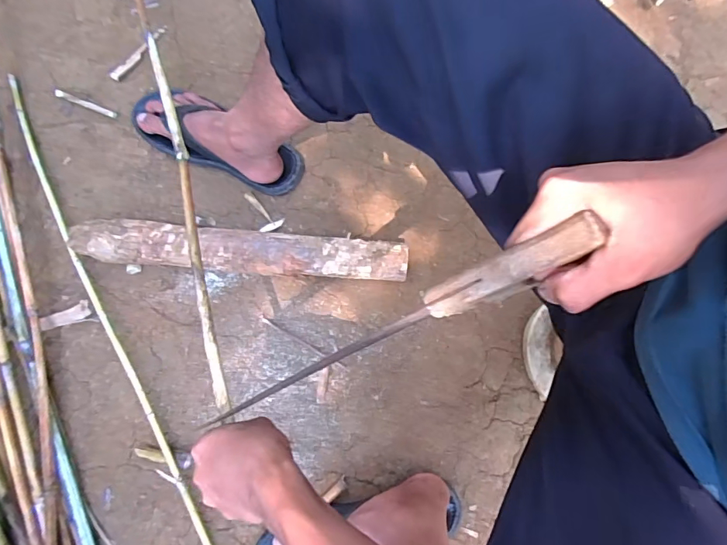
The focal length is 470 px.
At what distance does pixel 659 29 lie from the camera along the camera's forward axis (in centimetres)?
83.7

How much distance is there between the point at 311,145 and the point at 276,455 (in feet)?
1.783

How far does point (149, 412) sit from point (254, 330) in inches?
7.19

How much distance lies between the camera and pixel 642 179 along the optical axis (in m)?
0.258

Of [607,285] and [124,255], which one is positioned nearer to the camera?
[607,285]

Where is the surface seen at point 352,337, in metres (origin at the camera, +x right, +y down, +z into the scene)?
(-0.017, 0.100, 0.710)

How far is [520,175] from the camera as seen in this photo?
0.371 meters

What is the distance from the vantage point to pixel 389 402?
691 mm

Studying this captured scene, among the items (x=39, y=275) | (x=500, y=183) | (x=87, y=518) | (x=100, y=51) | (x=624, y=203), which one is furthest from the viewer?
(x=100, y=51)

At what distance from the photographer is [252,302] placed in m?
0.725

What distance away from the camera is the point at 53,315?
707mm

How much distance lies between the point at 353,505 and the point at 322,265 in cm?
34.0

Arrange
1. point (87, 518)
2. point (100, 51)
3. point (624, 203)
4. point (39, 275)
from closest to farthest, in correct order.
1. point (624, 203)
2. point (87, 518)
3. point (39, 275)
4. point (100, 51)

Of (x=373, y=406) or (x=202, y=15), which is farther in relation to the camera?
(x=202, y=15)

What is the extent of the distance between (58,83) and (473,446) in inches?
35.96

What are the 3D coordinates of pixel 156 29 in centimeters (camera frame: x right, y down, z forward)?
(-36.8, -43.4, 82.9)

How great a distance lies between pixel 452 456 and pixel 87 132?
787 millimetres

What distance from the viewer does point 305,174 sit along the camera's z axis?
76.6cm

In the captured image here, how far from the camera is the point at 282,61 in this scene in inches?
17.67

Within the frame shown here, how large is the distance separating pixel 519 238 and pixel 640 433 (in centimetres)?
19.2

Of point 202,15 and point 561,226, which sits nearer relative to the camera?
point 561,226

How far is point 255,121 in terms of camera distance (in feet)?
1.968

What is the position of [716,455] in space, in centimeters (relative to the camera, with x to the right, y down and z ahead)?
(23.7, 12.3, 31.2)
